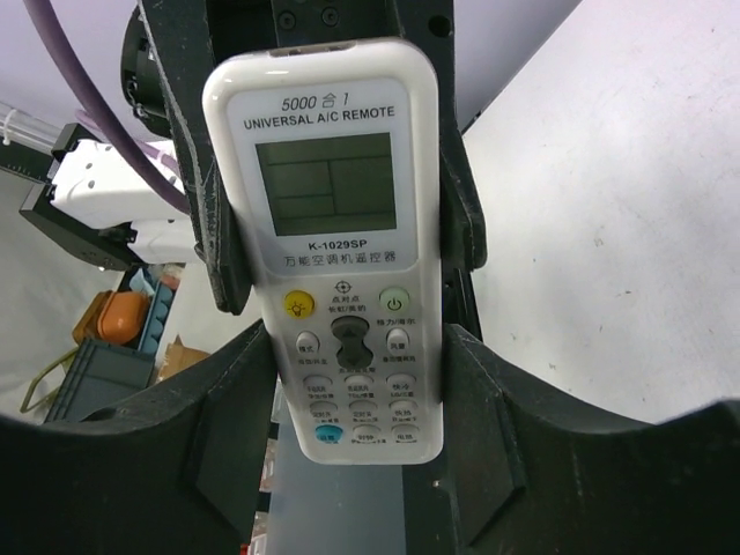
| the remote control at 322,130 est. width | 4.7 cm |
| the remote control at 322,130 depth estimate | 9.6 cm |
